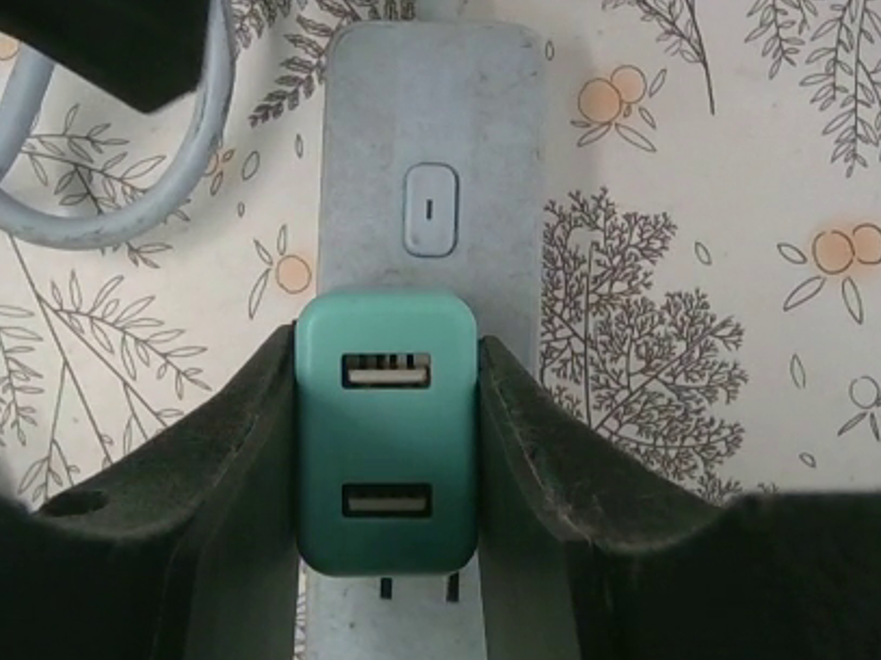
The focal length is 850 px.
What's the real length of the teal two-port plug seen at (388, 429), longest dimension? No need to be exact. 4 centimeters.
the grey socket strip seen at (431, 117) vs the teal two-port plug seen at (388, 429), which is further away The grey socket strip.
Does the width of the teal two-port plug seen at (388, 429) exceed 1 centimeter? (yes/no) Yes.
